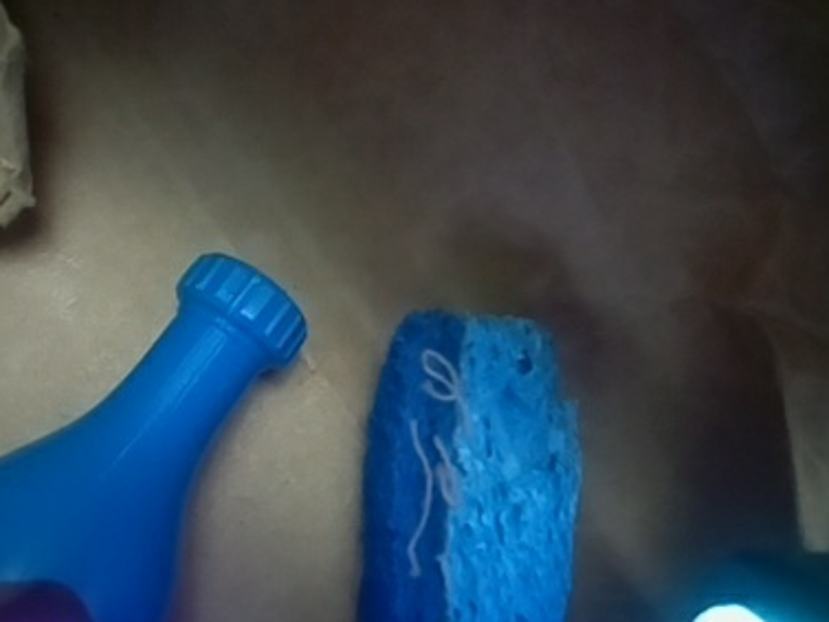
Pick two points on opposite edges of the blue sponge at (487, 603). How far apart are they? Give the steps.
Actual size ≈ 2.4 cm
Edges: (362, 599), (564, 606)
Size in pixels = √((564 - 362)² + (606 - 599)²) = 202 px
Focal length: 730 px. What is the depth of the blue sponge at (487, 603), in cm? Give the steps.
Distance = focal length · actual size / size in pixels = 730 · 2.4 / 202 = 8.7 cm
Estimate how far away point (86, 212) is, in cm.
10.1
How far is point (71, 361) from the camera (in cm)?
9.9
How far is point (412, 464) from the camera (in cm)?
8.6
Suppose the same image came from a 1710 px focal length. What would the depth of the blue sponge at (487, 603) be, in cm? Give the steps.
Distance = focal length · actual size / size in pixels = 1710 · 2.4 / 202 = 20.3 cm
